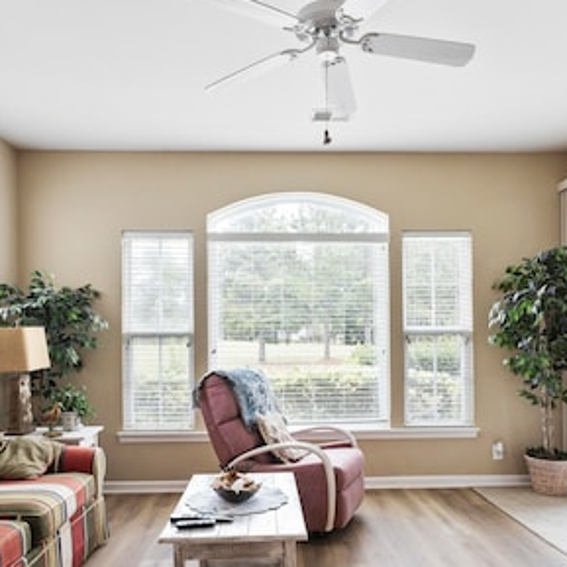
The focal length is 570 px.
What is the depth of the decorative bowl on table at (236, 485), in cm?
266.0
